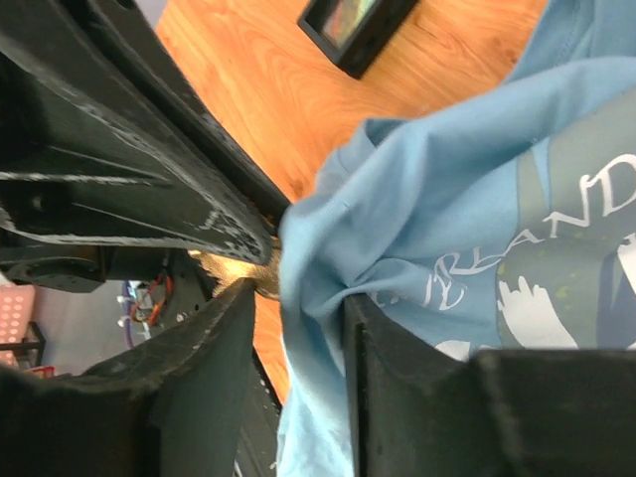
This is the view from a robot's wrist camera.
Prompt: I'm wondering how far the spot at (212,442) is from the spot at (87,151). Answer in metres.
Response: 0.085 m.

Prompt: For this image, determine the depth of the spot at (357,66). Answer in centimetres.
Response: 28.9 cm.

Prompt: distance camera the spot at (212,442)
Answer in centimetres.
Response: 9.3 cm.

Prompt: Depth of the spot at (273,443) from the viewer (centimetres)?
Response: 31.6 cm.

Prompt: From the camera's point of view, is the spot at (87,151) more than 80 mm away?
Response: Yes.

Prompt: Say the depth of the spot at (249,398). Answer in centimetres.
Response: 33.8 cm.

